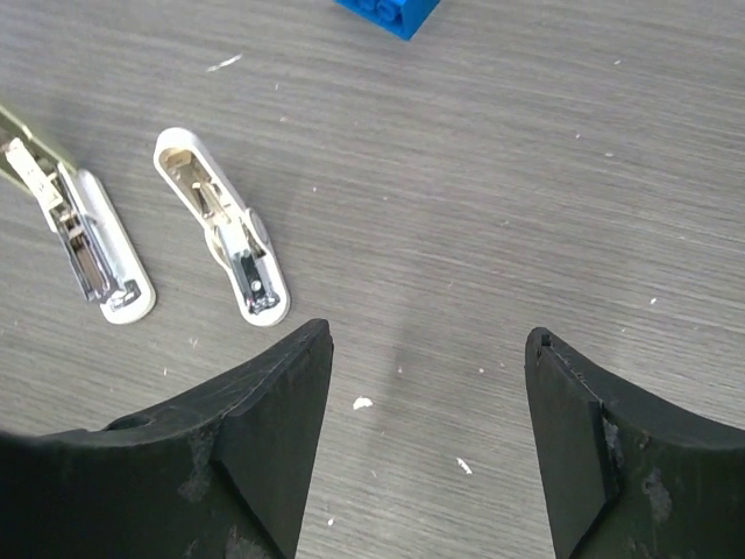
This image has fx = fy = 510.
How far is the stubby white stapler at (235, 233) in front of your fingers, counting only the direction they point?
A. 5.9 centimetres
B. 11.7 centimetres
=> B. 11.7 centimetres
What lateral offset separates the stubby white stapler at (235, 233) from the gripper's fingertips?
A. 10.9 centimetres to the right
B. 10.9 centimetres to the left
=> B. 10.9 centimetres to the left
